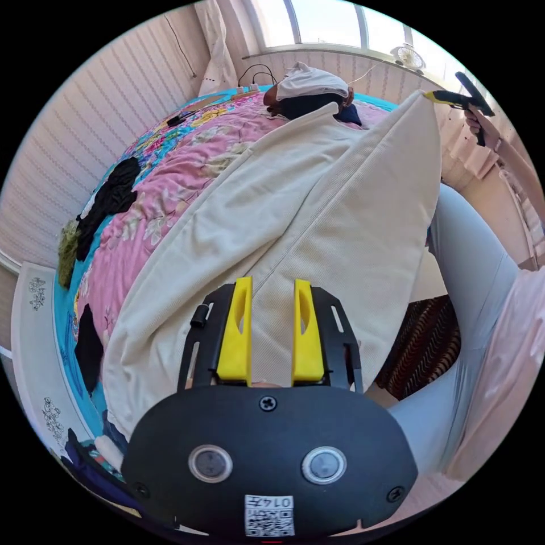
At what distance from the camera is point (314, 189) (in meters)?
0.256

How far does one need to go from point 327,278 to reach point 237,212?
19.9cm

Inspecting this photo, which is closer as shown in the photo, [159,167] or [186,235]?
[186,235]

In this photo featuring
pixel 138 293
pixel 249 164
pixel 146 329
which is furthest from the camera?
pixel 249 164

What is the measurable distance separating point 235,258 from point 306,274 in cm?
11.0

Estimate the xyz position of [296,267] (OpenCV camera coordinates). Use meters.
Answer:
(0.032, -0.008, 0.218)

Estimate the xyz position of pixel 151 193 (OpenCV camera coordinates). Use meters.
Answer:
(-0.374, -0.247, 0.375)

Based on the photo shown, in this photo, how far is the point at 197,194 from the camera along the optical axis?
1.138ft

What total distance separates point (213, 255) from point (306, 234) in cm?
15.5

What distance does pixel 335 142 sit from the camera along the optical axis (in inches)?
11.45

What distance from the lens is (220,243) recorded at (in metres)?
0.265

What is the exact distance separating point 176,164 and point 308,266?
52.8 centimetres

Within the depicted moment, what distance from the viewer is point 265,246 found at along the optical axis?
9.59 inches

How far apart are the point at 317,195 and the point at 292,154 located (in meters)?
0.156

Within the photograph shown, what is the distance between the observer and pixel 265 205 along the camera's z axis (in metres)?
0.276

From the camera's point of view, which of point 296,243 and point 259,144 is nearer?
point 296,243

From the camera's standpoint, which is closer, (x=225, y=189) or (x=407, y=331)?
(x=225, y=189)

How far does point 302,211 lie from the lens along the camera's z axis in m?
0.254

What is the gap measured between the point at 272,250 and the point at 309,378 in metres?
0.197

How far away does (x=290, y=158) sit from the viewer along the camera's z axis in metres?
0.303

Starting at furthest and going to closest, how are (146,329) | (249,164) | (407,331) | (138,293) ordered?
1. (407,331)
2. (249,164)
3. (138,293)
4. (146,329)

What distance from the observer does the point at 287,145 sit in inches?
12.85

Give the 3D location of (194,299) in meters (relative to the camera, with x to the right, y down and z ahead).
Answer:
(-0.126, 0.042, 0.237)
